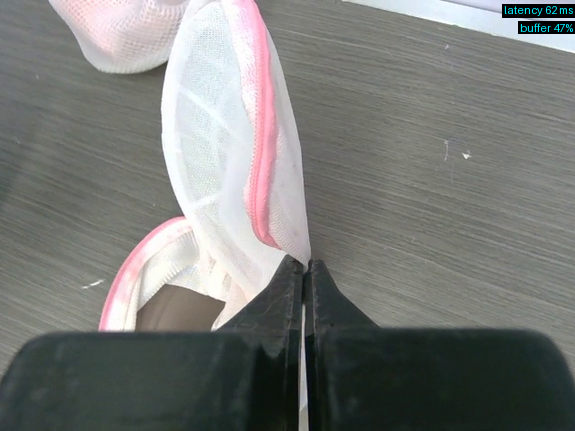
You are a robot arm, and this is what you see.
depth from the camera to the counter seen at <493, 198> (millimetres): 302
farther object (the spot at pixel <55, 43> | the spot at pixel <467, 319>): spot at pixel <55, 43>
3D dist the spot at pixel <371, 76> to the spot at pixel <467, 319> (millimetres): 220
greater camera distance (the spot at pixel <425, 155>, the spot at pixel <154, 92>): spot at pixel <154, 92>
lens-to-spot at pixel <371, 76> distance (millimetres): 340
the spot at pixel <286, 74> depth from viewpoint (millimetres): 359
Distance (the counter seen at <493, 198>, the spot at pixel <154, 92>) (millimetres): 326
